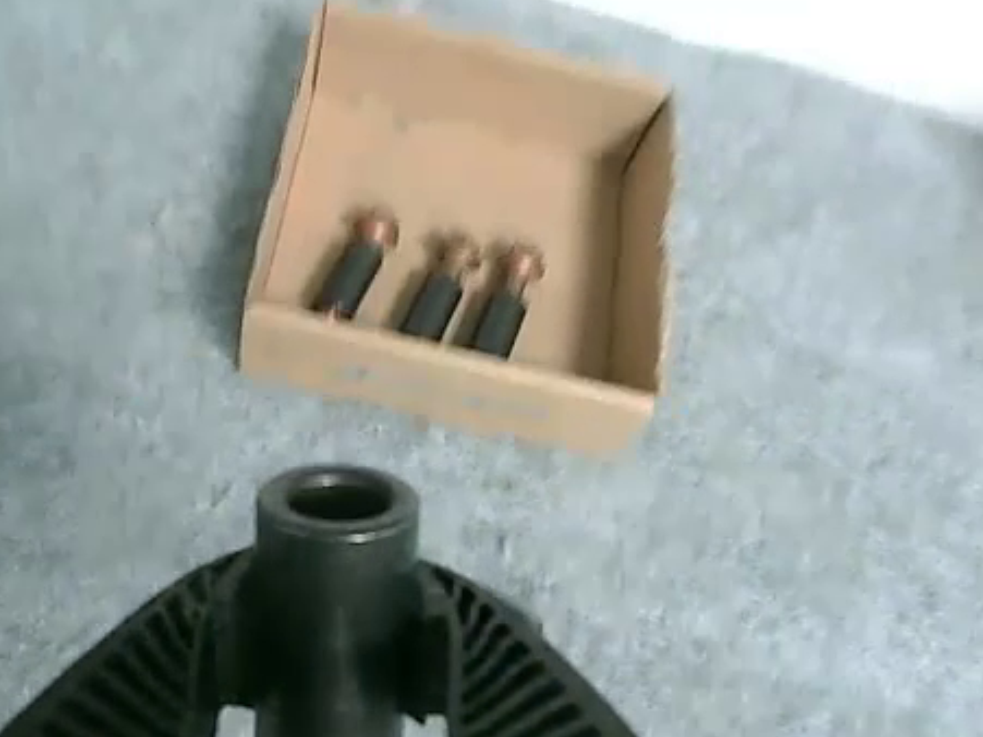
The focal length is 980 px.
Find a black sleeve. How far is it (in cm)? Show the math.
Pixel: (334, 626)
Edge pixels: (233, 615), (410, 643)
Size in pixels = sqrt((410 - 233)^2 + (643 - 615)^2) = 179 px
Real size ≈ 2.0 cm
Distance = focal length * real size / size in pixels = 980 * 2.0 / 179 = 10.9 cm
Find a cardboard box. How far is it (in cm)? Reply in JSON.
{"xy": [622, 223], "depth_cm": 43.9}
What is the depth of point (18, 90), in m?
0.422
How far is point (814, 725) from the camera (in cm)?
36.5
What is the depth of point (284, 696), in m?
0.109
